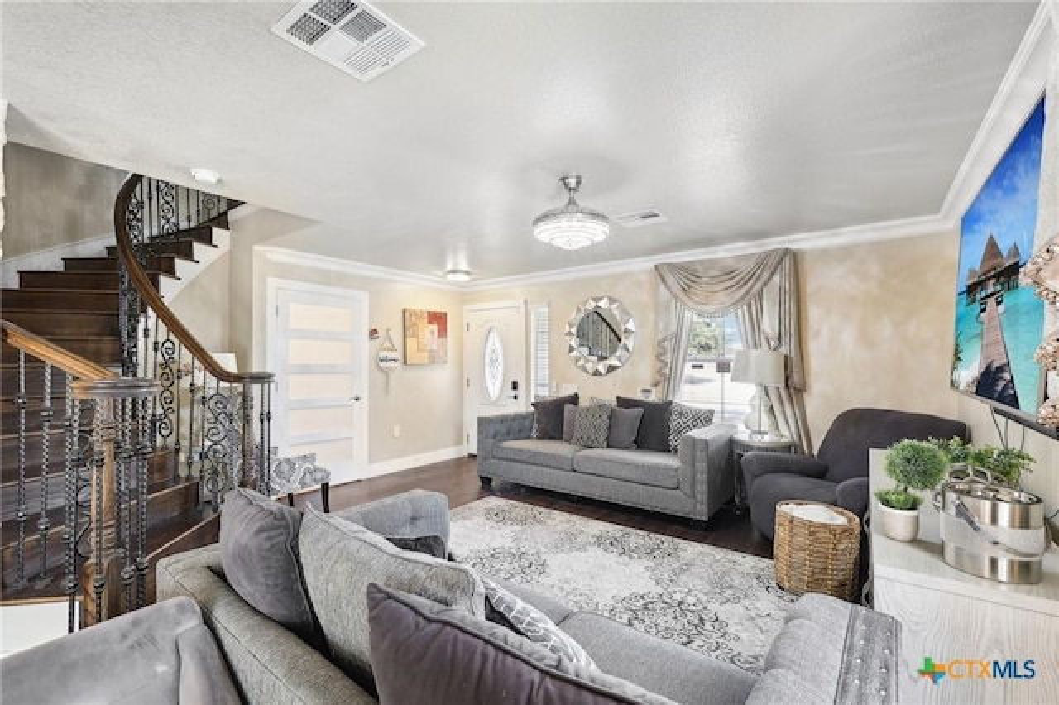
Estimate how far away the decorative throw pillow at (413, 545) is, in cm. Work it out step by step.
Edges: (385, 538), (447, 552)
Physical span ≈ 20.6 cm
Span in the image = sqrt((447 - 385)^2 + (552 - 538)^2) = 64 px
Focal length ≈ 470 px
Depth = focal length * physical span / span in the image = 470 * 20.6 / 64 = 151.3 cm
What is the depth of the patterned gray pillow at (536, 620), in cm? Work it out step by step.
Edges: (484, 595), (597, 667)
Physical span ≈ 28.6 cm
Span in the image = sqrt((597 - 484)^2 + (667 - 595)^2) = 134 px
Depth = focal length * physical span / span in the image = 470 * 28.6 / 134 = 100.3 cm
